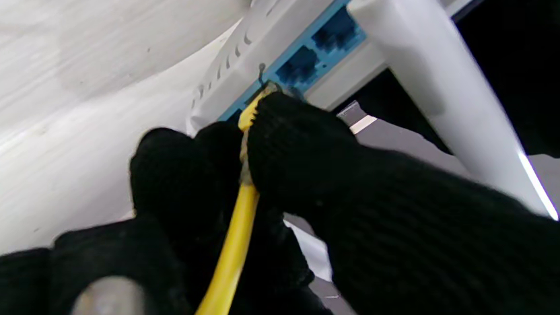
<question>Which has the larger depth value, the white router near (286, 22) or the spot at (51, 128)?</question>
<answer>the spot at (51, 128)</answer>
